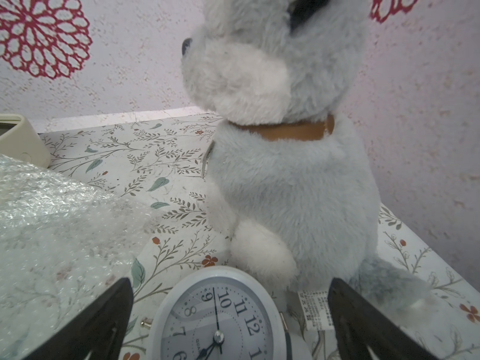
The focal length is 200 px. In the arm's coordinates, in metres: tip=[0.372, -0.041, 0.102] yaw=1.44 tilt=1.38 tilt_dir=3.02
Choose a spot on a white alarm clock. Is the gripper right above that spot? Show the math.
White alarm clock: pixel (217, 320)
Where the gripper would land: (233, 333)
Error right in the image ~ -0.011 m
Error up in the image ~ 0.006 m
Image right, in the arm's axes = (cos(yaw), sin(yaw)) = (cos(1.44), sin(1.44)) = (0.130, 0.991)
Image up, in the arm's axes = (-sin(yaw), cos(yaw)) = (-0.991, 0.130)
Move = error right * image right + error up * image up = -0.011 * (0.130, 0.991) + 0.006 * (-0.991, 0.130) = (-0.007, -0.010) m
Target = tip + move = (0.372, -0.041) + (-0.007, -0.010) = (0.365, -0.051) m
Distance to move = sqrt((-0.007)**2 + (-0.010)**2) = 0.012 m
Lined up (within 0.02 m)? 0.012 < 0.02, so yes
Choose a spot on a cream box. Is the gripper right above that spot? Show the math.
Cream box: pixel (17, 137)
Where the gripper would land: (233, 333)
Error right in the image ~ -0.271 m
Error up in the image ~ 0.180 m
Image right, in the arm's axes = (cos(yaw), sin(yaw)) = (cos(1.44), sin(1.44)) = (0.130, 0.991)
Image up, in the arm's axes = (-sin(yaw), cos(yaw)) = (-0.991, 0.130)
Move = error right * image right + error up * image up = -0.271 * (0.130, 0.991) + 0.180 * (-0.991, 0.130) = (-0.214, -0.245) m
Target = tip + move = (0.372, -0.041) + (-0.214, -0.245) = (0.158, -0.286) m
Distance to move = sqrt((-0.214)**2 + (-0.245)**2) = 0.325 m
Lined up (within 0.02 m)? 0.325 >= 0.02, so no
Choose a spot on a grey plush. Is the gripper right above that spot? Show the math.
Grey plush: pixel (288, 187)
Where the gripper would land: (233, 333)
Error right in the image ~ 0.036 m
Error up in the image ~ 0.055 m
Image right, in the arm's axes = (cos(yaw), sin(yaw)) = (cos(1.44), sin(1.44)) = (0.130, 0.991)
Image up, in the arm's axes = (-sin(yaw), cos(yaw)) = (-0.991, 0.130)
Move = error right * image right + error up * image up = 0.036 * (0.130, 0.991) + 0.055 * (-0.991, 0.130) = (-0.050, 0.043) m
Target = tip + move = (0.372, -0.041) + (-0.050, 0.043) = (0.322, 0.002) m
Distance to move = sqrt((-0.050)**2 + 0.043**2) = 0.066 m
Lined up (within 0.02 m)? 0.066 >= 0.02, so no
